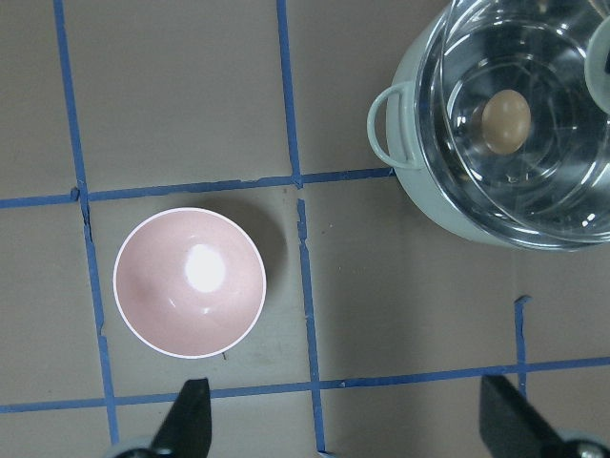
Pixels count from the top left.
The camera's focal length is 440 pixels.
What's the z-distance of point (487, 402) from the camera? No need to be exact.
6 in.
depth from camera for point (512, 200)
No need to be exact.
17 in.
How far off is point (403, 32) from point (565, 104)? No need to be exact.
7 in.
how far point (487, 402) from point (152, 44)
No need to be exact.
19 in.
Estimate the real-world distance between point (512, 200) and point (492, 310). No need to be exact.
5 in.
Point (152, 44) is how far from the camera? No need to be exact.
19 in.
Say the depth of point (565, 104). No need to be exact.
17 in.
